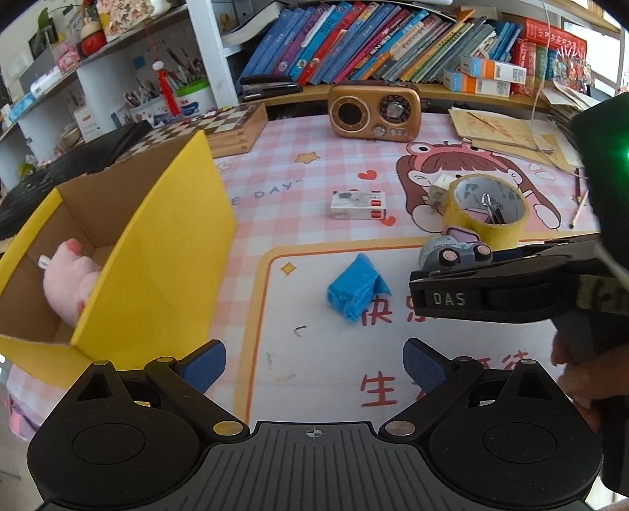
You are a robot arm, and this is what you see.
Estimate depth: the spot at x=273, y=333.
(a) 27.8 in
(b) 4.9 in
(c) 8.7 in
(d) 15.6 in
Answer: c
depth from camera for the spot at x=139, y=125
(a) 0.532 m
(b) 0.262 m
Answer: a
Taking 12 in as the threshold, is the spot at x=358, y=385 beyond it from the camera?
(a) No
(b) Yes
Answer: a
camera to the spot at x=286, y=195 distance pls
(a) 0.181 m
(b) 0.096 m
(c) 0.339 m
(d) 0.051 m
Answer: c
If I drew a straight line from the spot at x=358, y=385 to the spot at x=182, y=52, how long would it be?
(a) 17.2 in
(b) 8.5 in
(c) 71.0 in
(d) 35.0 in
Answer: d
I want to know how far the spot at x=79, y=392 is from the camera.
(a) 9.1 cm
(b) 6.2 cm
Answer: b
